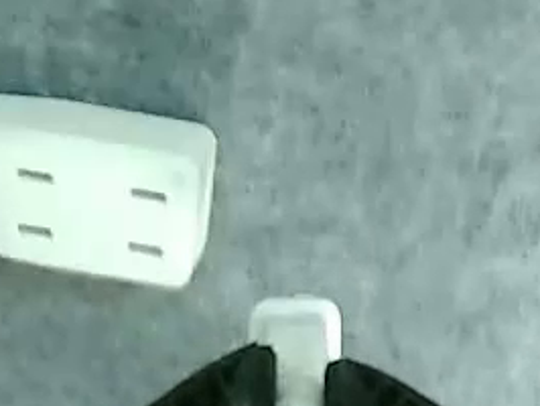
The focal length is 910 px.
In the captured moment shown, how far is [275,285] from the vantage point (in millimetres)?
211

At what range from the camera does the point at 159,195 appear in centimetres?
18.2

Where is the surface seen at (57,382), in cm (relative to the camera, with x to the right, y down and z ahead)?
(-5.0, 4.3, 22.7)

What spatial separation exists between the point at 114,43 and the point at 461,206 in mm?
81

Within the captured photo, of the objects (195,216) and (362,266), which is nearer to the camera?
(195,216)

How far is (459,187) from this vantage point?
197 millimetres

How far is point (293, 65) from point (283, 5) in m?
0.01

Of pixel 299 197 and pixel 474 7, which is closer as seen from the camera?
pixel 474 7

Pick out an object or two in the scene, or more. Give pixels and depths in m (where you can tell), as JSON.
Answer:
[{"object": "white outlet block", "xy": [78, 193], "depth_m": 0.184}, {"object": "small white two-prong plug", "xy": [295, 333]}]

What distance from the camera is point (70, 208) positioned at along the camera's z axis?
18.6cm

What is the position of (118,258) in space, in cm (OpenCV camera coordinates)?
(-3.0, 1.1, 19.0)

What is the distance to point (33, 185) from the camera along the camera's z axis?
18.5 centimetres

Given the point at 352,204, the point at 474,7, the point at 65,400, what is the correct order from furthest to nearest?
the point at 65,400 > the point at 352,204 > the point at 474,7

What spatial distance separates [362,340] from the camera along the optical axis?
216mm

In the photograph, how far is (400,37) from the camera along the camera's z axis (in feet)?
0.60

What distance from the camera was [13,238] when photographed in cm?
19.1

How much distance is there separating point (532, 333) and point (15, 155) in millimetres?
121

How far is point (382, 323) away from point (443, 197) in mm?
35
